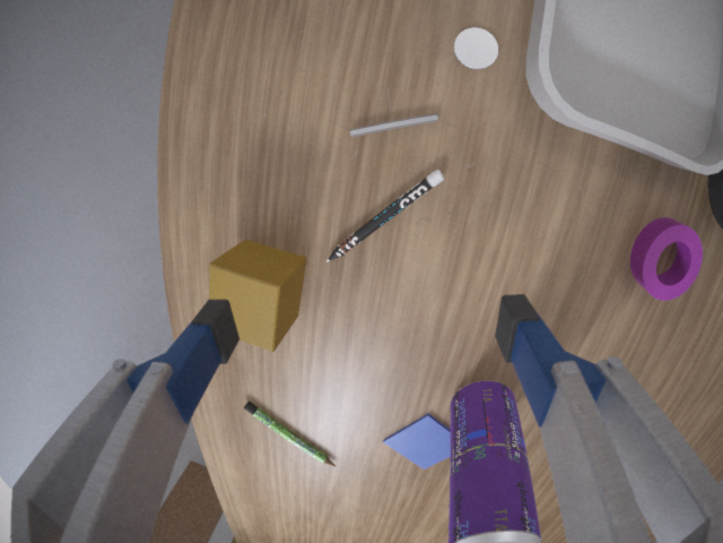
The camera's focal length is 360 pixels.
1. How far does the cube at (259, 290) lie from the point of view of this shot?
0.202m.
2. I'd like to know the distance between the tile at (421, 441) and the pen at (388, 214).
0.203m.
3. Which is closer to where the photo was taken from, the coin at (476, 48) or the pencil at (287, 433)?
The coin.
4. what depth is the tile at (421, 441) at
0.287m.
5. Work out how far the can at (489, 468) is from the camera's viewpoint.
0.174m.
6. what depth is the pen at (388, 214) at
0.212m.
